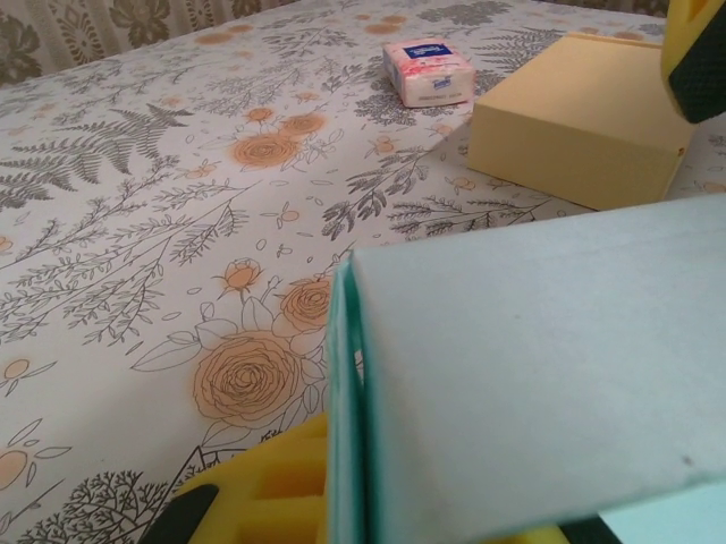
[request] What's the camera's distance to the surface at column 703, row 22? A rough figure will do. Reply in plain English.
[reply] Its depth is about 0.08 metres.
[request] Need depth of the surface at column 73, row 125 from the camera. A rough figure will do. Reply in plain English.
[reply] 0.32 metres.
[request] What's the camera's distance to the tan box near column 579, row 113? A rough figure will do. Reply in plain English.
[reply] It's roughly 0.23 metres from the lens.
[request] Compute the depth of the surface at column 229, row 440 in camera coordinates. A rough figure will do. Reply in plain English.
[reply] Maybe 0.14 metres.
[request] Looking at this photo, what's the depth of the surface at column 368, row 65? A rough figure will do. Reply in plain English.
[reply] The depth is 0.40 metres.
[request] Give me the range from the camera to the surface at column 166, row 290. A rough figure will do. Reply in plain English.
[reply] That's 0.20 metres.
